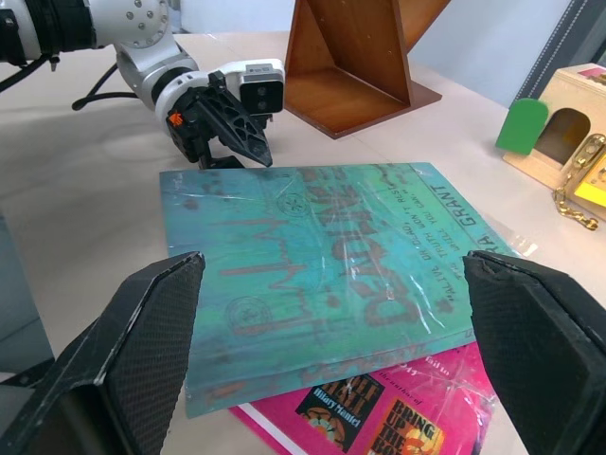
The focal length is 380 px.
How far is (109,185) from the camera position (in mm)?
322

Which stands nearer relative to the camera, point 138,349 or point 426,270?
point 138,349

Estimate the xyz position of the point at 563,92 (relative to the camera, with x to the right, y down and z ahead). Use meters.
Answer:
(0.301, -0.152, 0.416)

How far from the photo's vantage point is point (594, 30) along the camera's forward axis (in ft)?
2.15

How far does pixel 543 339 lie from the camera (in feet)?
0.22

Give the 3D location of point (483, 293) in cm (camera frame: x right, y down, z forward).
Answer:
(4.5, 1.6, 8.9)

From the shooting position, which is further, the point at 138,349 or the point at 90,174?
the point at 90,174

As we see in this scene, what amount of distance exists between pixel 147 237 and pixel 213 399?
156mm

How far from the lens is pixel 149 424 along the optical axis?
66 millimetres

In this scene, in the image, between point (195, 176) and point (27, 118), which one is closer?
point (195, 176)

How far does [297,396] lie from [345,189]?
0.505 ft

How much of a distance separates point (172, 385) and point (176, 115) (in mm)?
264

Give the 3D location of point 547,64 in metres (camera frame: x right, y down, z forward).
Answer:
(0.459, -0.298, 0.676)

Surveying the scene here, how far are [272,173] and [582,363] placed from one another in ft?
0.78

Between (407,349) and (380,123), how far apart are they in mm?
362

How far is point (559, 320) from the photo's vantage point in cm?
6.3

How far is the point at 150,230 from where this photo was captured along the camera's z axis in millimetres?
290

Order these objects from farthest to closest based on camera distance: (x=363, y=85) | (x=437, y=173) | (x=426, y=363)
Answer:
(x=363, y=85)
(x=437, y=173)
(x=426, y=363)

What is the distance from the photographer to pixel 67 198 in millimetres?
304

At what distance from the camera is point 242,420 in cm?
19.5

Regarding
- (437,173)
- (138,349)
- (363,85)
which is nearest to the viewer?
(138,349)

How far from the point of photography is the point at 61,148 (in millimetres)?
352
